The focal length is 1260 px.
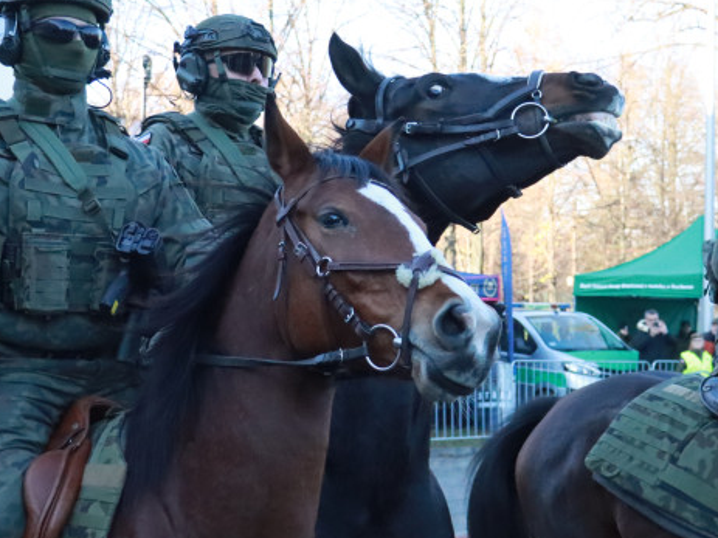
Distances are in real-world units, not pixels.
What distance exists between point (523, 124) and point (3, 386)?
194 centimetres

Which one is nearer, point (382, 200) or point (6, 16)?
point (382, 200)

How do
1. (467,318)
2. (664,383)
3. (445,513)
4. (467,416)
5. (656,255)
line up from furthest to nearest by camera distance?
(656,255) > (467,416) > (664,383) > (445,513) > (467,318)

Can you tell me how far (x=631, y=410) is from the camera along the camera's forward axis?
211 inches

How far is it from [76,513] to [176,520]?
10.2 inches

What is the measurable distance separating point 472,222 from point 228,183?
0.99 m

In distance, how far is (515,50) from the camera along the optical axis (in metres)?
37.2

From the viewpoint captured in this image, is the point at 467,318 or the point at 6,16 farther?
the point at 6,16

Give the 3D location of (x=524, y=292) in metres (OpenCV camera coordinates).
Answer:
(7.59, 1.06, 57.46)

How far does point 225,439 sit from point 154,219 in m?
0.89

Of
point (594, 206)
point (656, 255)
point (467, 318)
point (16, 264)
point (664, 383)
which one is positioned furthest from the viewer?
point (594, 206)

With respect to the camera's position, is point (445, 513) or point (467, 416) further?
point (467, 416)

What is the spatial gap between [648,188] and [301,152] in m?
48.7

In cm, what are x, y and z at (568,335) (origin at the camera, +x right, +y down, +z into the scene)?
(373, 118, 2231)

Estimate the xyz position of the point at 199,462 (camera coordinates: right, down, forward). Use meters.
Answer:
(-0.41, 0.50, 3.24)

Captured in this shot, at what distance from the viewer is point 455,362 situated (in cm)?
278

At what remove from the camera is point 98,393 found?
12.4ft

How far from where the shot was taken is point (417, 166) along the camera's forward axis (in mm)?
4495

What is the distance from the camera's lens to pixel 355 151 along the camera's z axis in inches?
182

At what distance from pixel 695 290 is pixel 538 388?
6587 millimetres

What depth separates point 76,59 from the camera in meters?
3.80

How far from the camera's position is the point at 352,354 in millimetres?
3006

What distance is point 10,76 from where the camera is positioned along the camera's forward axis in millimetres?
22163
